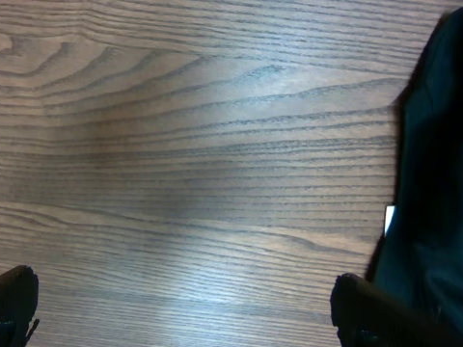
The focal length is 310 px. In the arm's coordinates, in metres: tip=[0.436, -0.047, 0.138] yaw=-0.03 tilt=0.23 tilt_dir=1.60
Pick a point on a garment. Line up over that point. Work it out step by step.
Garment: pixel (435, 266)
Going straight down, the gripper lands at: (188, 176)
Gap right in the image ≈ 0.193 m
Gap up in the image ≈ -0.068 m
Image right, in the arm's axes = (cos(yaw), sin(yaw)) = (cos(-0.03), sin(-0.03)) = (1.000, -0.030)
Image up, in the arm's axes = (-sin(yaw), cos(yaw)) = (0.030, 1.000)
Move = gap right × image right + gap up × image up = 0.193 × (1.000, -0.030) + (-0.068) × (0.030, 1.000) = (0.191, -0.074) m
Target = tip + move = (0.436, -0.047) + (0.191, -0.074) = (0.627, -0.121) m
Distance to move = √(0.191² + (-0.074)²) = 0.205 m
Lined up already (within 0.02 m)? 0.205 ≥ 0.02, so no
